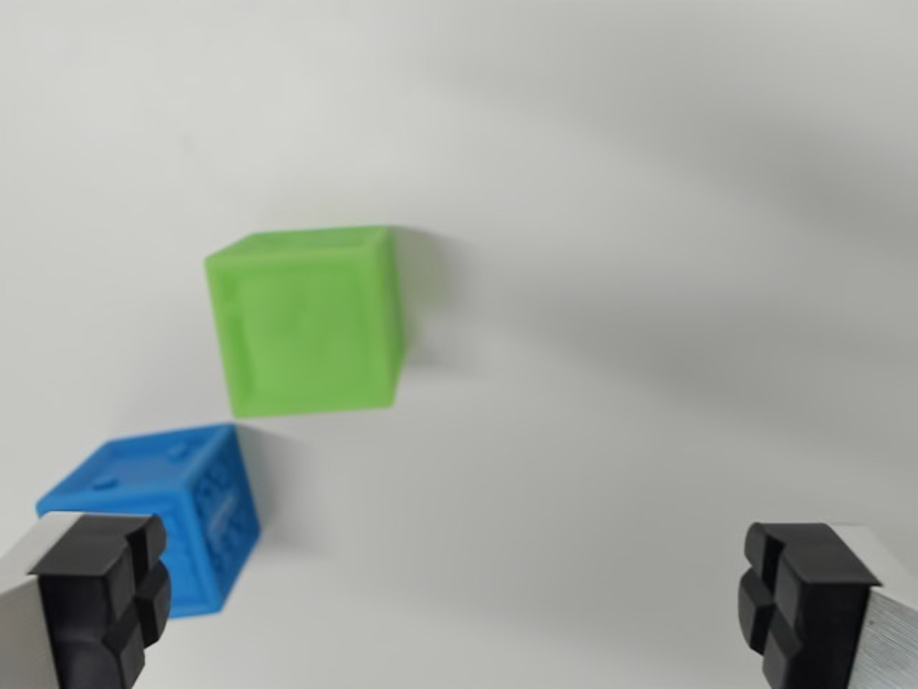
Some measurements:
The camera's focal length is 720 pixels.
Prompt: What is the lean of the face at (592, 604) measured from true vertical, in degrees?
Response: approximately 90 deg

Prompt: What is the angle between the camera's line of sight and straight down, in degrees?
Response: approximately 16 deg

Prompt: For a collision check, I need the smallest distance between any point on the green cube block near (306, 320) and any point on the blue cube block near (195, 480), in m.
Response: approximately 0.032 metres

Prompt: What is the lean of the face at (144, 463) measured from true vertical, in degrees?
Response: approximately 4 deg

